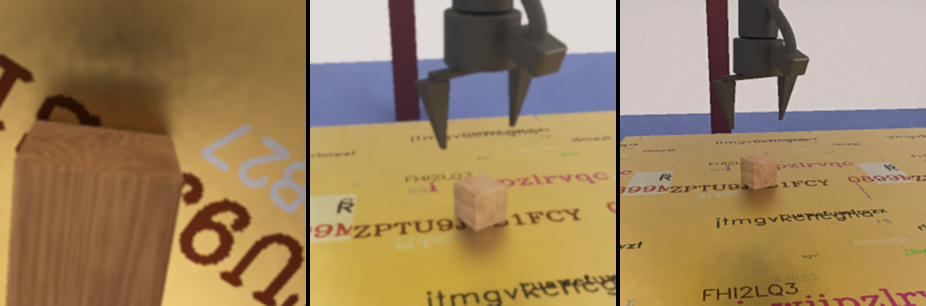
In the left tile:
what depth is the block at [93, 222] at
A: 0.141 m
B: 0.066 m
A
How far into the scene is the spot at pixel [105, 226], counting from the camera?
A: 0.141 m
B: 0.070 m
A
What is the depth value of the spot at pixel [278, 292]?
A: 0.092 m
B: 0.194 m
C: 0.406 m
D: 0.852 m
B
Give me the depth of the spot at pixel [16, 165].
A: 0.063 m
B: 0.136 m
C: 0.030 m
B
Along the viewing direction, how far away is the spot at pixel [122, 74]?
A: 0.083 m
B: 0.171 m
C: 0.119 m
B
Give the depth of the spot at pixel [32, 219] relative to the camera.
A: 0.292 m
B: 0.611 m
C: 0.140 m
C
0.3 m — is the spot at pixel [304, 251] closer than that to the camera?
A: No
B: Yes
B
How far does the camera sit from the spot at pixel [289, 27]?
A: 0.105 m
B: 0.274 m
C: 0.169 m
C
